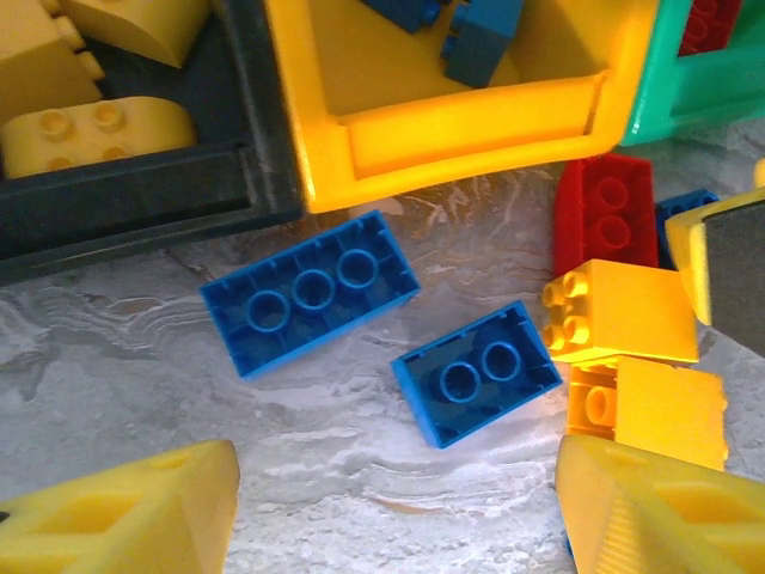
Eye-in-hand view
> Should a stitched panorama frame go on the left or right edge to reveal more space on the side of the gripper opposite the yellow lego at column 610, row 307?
left
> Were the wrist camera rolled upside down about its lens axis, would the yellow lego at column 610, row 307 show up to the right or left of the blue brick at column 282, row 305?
left
